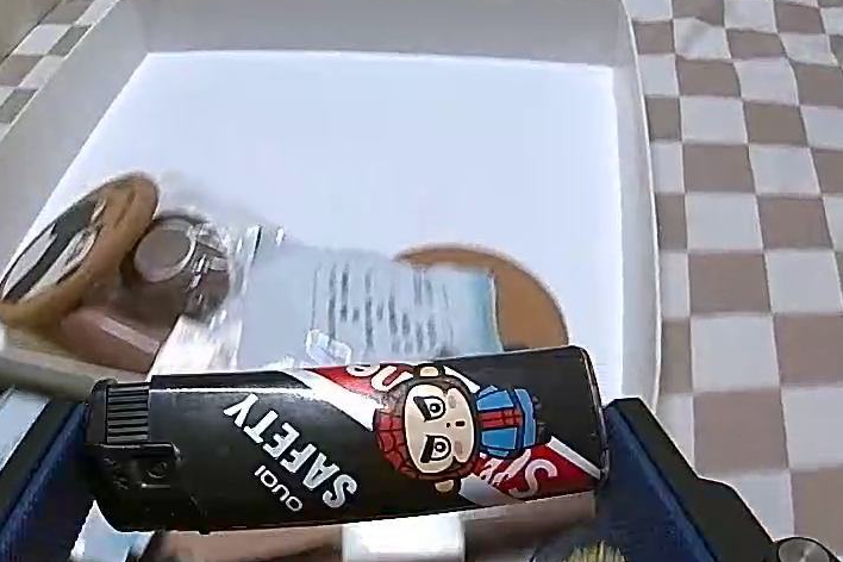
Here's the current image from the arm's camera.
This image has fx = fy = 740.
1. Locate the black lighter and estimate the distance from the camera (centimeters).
[349, 455], 10.3 cm
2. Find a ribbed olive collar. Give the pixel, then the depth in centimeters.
not in frame
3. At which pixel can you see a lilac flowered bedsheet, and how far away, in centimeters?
lilac flowered bedsheet not visible
